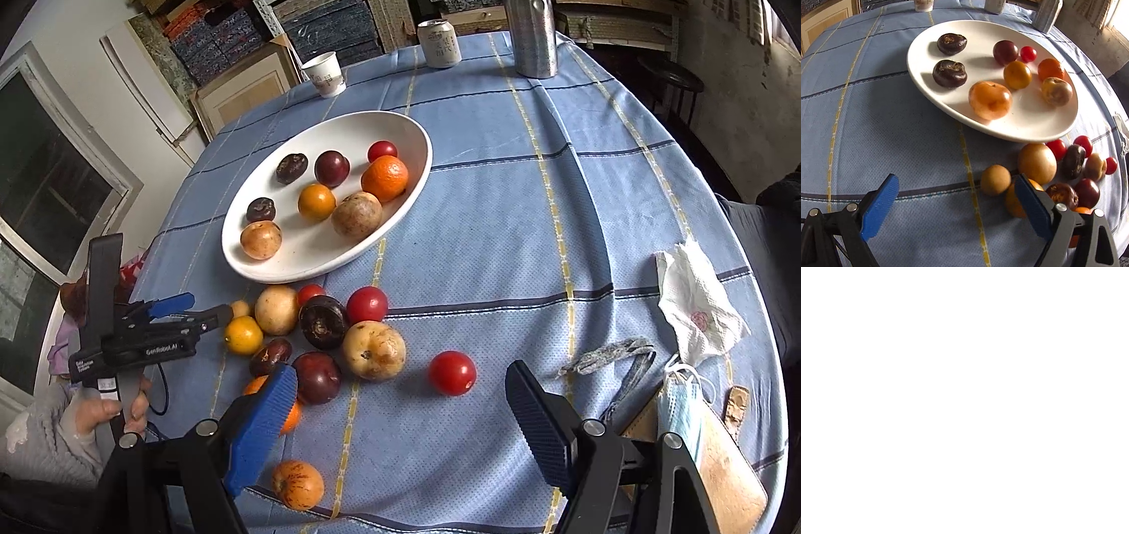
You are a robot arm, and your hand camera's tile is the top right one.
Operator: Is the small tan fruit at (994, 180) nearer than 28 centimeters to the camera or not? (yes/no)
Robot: yes
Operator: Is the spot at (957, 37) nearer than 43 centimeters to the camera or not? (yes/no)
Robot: yes
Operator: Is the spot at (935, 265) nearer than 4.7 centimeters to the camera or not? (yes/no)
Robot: no
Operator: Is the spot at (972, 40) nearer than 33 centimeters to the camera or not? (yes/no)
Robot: yes
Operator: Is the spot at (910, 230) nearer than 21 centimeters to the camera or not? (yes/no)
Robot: yes
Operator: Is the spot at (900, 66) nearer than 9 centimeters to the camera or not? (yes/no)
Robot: no
